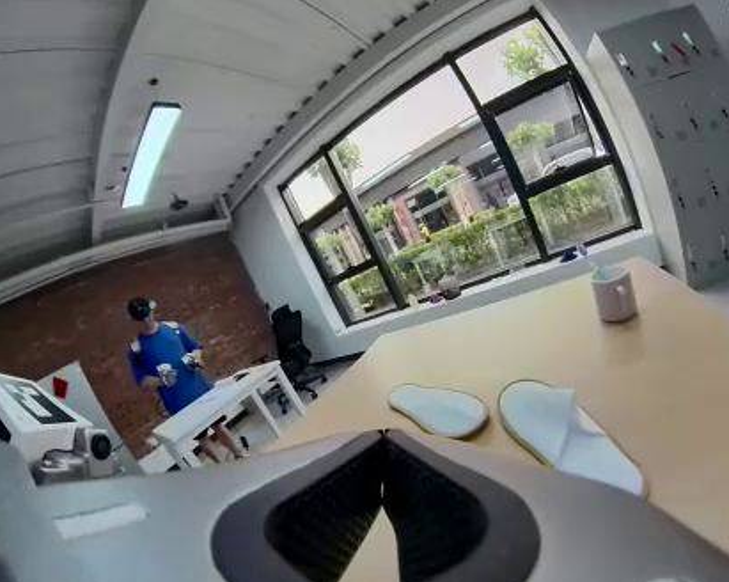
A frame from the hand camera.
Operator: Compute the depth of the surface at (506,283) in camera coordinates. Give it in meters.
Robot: 2.077
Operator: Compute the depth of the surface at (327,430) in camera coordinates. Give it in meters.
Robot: 0.579
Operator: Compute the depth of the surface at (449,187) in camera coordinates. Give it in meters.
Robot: 2.426
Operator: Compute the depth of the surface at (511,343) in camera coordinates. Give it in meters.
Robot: 0.547
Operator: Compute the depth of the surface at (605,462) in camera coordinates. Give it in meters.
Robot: 0.182
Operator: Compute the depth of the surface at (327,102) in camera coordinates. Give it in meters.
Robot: 2.239
